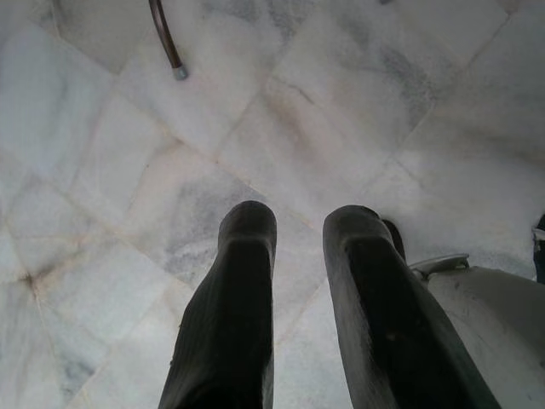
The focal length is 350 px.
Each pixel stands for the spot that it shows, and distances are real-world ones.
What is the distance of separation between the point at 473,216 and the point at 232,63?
0.51 m

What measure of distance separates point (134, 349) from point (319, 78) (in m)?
0.66

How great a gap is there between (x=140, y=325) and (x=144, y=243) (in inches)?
6.80

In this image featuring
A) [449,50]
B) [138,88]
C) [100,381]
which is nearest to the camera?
[449,50]

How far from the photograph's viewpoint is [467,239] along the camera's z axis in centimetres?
59.4

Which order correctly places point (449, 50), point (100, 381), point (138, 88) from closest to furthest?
1. point (449, 50)
2. point (138, 88)
3. point (100, 381)

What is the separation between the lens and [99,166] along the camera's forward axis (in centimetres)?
70.6

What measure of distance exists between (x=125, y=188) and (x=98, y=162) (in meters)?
0.08

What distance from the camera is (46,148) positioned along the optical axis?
728 mm

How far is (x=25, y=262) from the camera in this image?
2.491 feet

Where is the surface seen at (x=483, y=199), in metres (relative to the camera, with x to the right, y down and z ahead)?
(0.357, -0.003, 0.584)

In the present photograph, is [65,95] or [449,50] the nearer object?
[449,50]

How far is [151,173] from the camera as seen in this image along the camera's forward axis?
0.69 metres

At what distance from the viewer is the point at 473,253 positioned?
59.4cm

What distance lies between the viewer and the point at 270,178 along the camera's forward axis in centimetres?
64.6

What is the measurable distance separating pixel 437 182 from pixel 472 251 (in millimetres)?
134

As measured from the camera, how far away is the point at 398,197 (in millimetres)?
612

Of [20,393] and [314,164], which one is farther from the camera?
[20,393]

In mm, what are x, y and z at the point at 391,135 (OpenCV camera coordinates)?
(205, -115, 603)

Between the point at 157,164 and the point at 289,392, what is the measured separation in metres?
0.52

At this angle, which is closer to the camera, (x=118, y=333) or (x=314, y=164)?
(x=314, y=164)

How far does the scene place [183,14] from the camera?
0.66 m

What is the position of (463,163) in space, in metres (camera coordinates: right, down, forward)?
(0.324, -0.066, 0.586)
